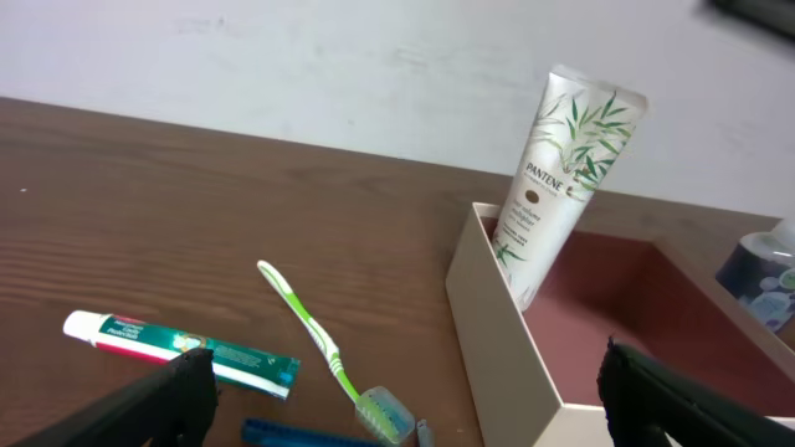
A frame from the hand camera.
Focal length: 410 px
How far is the tube at (252, 368) from the end of the gripper fingers in cm? -> 19.8 centimetres, roughly.
How far is the bottle at (754, 275) from the end of the gripper fingers in cm? -> 44.3 centimetres, roughly.
